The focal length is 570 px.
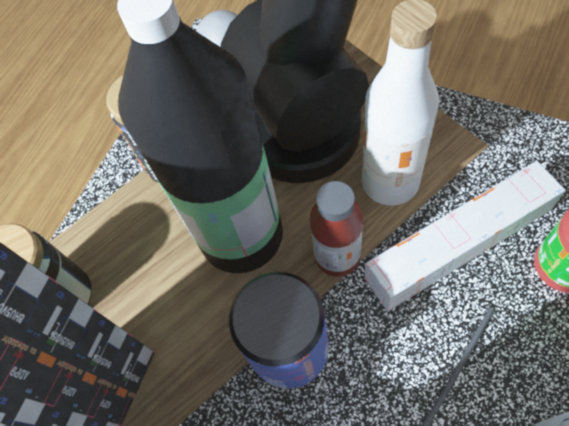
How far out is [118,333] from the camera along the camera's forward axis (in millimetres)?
456

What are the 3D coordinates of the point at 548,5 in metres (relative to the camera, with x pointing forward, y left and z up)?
(1.448, -0.674, 0.529)

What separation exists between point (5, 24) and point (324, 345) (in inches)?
61.00

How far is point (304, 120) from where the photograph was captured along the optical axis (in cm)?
51.3

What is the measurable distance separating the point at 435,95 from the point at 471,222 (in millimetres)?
132

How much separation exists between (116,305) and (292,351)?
22.7 cm

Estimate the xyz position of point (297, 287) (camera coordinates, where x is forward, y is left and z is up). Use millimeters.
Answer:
(439, -10, -57)

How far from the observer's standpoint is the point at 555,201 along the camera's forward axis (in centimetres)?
54.0

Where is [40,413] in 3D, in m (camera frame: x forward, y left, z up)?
(0.380, 0.163, -0.134)

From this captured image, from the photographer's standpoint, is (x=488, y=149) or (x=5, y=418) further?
(x=488, y=149)

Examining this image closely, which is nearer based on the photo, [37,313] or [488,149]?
[37,313]

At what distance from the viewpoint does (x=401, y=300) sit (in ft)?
1.742

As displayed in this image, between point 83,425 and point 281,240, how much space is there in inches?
9.68

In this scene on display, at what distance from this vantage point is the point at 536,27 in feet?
4.667

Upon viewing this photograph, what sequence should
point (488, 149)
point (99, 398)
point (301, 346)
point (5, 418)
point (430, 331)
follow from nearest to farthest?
point (5, 418), point (301, 346), point (99, 398), point (430, 331), point (488, 149)

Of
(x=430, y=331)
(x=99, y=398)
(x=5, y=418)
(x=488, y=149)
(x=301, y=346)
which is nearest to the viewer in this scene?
(x=5, y=418)

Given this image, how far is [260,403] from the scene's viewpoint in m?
0.513

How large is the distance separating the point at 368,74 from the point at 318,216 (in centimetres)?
25.9

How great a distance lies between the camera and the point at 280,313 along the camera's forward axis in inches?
16.99

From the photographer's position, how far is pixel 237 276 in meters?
0.566

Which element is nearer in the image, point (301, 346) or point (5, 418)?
point (5, 418)

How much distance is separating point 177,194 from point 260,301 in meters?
0.103

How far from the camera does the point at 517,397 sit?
494 mm
